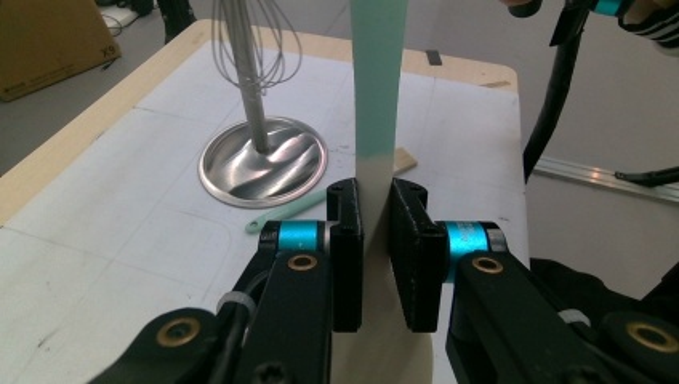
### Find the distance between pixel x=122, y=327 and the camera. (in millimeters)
The depth is 283 millimeters.

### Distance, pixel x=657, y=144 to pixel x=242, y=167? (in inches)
About 63.6 inches apart.

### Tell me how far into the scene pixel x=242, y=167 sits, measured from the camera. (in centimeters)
39.0 centimeters, roughly.

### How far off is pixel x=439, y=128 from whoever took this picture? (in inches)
Its depth is about 17.6 inches.

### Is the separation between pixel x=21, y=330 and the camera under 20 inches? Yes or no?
yes

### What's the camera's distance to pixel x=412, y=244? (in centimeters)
Somewhere near 7.3 centimeters.

